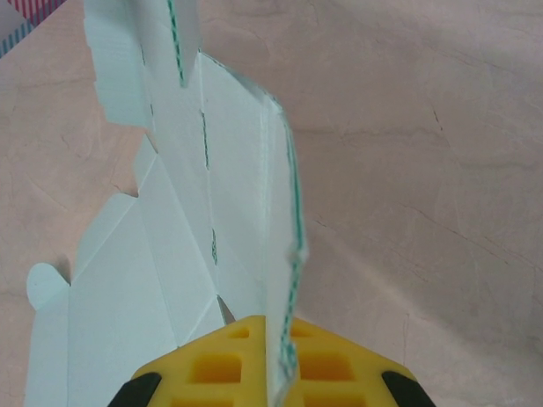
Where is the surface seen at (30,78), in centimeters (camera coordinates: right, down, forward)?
(-31.0, -16.1, 43.5)

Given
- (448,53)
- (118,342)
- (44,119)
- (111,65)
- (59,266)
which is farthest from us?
(44,119)

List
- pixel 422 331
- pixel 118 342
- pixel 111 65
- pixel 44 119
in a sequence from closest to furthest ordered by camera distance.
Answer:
1. pixel 422 331
2. pixel 111 65
3. pixel 118 342
4. pixel 44 119

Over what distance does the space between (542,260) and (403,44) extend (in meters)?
0.192

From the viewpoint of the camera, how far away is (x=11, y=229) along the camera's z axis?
1.104 ft

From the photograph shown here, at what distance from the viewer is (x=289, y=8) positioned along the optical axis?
34.4 centimetres

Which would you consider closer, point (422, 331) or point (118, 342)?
point (422, 331)

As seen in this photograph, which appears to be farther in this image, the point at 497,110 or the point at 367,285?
the point at 497,110

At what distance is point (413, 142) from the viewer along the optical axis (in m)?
0.251

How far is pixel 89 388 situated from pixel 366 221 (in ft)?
0.761

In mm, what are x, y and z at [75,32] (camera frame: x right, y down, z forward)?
(-259, -226, 447)

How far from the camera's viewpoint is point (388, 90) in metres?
0.274

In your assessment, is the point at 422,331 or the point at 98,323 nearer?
the point at 422,331

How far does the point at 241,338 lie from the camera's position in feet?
0.252

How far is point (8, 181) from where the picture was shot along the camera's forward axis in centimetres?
36.8

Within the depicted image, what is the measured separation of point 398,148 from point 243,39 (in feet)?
0.646

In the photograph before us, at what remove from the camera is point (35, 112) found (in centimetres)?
40.2

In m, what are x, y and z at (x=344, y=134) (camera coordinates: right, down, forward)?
(0.057, -0.053, 0.270)

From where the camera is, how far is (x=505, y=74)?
0.251m

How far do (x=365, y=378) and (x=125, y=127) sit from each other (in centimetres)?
34.7

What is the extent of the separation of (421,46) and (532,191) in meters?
0.143

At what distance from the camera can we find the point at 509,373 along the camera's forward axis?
0.184 m

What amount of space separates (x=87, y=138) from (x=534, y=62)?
0.396 metres
